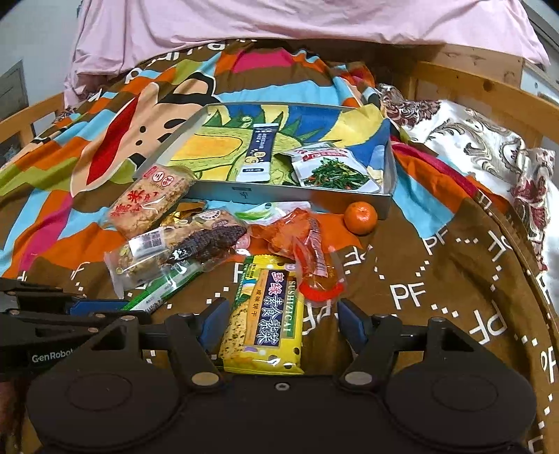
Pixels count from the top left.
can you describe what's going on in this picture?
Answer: a black gripper is in front of a bright patterned cloth with a bunch of packets and a round orange fruit on it. a yellow packet is between its fingers, and behind that there's a shallow tray with a colourful picture inside and a couple of packets on it. there's pink fabric and some wooden framing at the back.
checking depth order, the shallow grey tray at (280, 196) or the nut bar at (150, 251) nearer the camera?
Answer: the nut bar
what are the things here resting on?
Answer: a colourful patterned cloth
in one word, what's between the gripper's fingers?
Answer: packet
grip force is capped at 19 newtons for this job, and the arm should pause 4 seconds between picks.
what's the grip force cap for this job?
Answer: the grip force is capped at 19 newtons.
